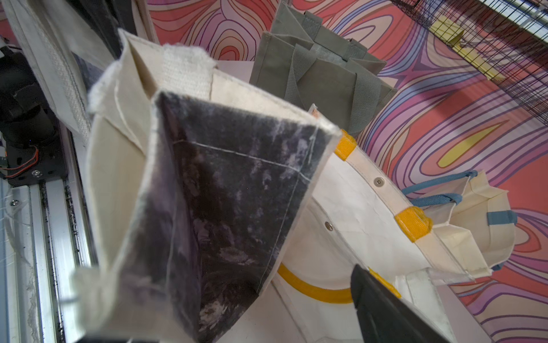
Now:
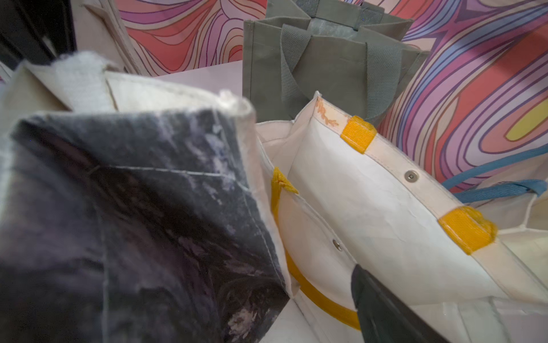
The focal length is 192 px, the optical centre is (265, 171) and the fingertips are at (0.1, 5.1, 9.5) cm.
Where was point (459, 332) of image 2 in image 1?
[406, 295]
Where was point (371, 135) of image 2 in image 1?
[353, 146]
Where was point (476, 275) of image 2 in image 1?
[416, 257]
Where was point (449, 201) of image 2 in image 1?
[403, 202]
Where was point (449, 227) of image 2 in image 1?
[402, 222]
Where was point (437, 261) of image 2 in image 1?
[390, 249]
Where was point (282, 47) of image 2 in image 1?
[293, 62]
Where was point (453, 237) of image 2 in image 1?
[403, 229]
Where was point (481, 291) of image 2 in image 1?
[419, 267]
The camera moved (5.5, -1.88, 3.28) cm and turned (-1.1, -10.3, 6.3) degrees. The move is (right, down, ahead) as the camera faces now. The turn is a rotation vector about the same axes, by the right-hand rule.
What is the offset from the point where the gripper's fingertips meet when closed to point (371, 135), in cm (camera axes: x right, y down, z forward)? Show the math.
In image 1: (353, 146)
Lens distortion: small
With the camera's turn undone = (353, 146) rotated by (1.1, 10.3, -6.3) degrees = (395, 127)
Disparity in x = 395 - 371 = 24 px
Pixels from centre = 395 - 265 = 130 px
Depth = (focal length * move right - pixels from centre * move ahead) / disparity = (192 * 5.5 - 130 * 3.28) / 24 = (1056 - 426.4) / 24 = 629.6 / 24 = 26.2 cm
Right of the camera: about 14.6 cm
Down from the camera: about -4.6 cm
From the fingertips = (right, down, depth) - fingertips = (14.6, -4.6, 26.2) - (0.1, 5.1, 9.5) = (14.5, -9.7, 16.7) cm
If I closed now, would that point be between the fingertips? no
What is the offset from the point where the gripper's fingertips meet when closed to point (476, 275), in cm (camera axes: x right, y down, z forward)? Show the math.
In image 1: (416, 257)
Lens distortion: small
With the camera's turn undone = (416, 257) rotated by (1.1, 10.3, -6.3) degrees = (491, 246)
Disparity in y = 246 - 275 = -29 px
Pixels from centre = 246 - 171 = 75 px
Depth = (focal length * move down - pixels from centre * move ahead) / disparity = (192 * (-1.88) - 75 * 3.28) / (-29) = (-360.96 - 246) / (-29) = -606.96 / (-29) = 20.9 cm
Right of the camera: about 23.1 cm
Down from the camera: about 10.6 cm
From the fingertips = (right, down, depth) - fingertips = (23.1, 10.6, 20.9) - (0.1, 5.1, 9.5) = (23.0, 5.5, 11.4) cm
If I closed now, would that point be between the fingertips? no
